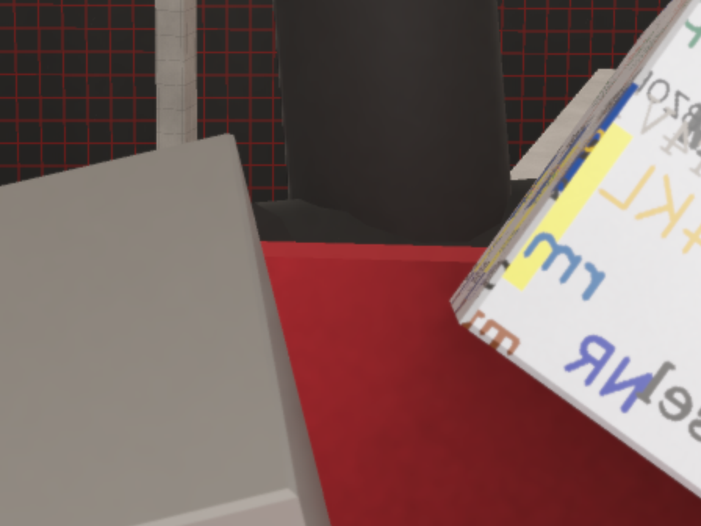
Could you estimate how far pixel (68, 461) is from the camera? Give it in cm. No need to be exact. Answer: around 23 cm
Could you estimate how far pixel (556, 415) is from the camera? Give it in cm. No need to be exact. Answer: around 42 cm
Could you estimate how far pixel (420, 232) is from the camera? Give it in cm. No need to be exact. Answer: around 58 cm
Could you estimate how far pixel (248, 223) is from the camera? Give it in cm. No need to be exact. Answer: around 28 cm
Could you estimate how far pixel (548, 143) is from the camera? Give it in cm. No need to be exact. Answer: around 142 cm
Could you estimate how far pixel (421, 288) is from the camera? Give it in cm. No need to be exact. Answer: around 42 cm
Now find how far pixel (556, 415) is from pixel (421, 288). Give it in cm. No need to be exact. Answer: around 4 cm
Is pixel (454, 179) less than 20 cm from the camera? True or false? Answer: false
